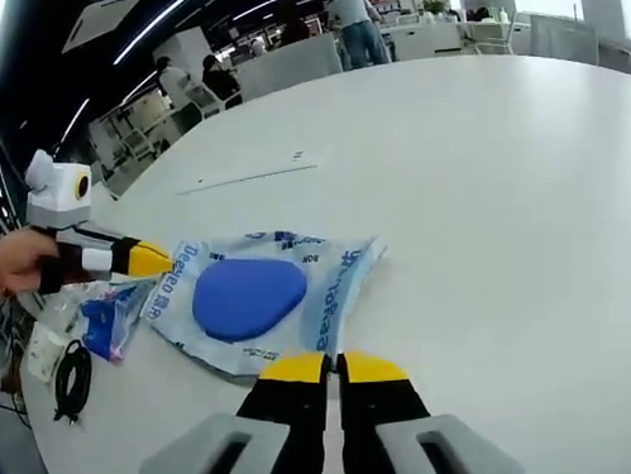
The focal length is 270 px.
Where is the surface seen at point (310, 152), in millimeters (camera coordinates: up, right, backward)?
(119, -8, -363)

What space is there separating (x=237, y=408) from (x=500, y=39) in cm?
321.6

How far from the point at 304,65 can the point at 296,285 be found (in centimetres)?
98.1

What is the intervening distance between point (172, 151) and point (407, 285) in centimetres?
91.6

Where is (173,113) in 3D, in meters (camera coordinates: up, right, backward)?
(1.765, -2.057, -3.156)

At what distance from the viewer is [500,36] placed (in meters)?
1.686

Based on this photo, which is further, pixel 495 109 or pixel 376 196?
pixel 495 109

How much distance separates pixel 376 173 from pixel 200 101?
10.065 feet

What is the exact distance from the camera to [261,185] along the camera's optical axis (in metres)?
0.344

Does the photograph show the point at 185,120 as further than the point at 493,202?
Yes

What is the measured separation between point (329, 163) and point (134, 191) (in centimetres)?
65.2

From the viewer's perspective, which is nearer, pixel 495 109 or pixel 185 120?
pixel 495 109

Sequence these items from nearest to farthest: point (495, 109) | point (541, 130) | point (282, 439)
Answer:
1. point (282, 439)
2. point (541, 130)
3. point (495, 109)

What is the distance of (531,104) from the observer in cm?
27.6

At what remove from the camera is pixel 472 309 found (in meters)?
0.138

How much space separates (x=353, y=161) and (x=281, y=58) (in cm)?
86.9

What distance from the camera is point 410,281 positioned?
0.170 metres

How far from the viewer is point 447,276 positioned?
161 millimetres

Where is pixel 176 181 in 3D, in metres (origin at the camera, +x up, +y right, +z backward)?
(0.119, -0.303, -0.516)

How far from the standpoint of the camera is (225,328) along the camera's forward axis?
7.05 inches

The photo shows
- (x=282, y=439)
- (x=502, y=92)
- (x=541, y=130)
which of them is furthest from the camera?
(x=502, y=92)

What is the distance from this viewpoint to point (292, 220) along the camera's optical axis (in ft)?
0.860

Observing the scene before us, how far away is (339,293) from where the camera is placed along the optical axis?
16.2 cm
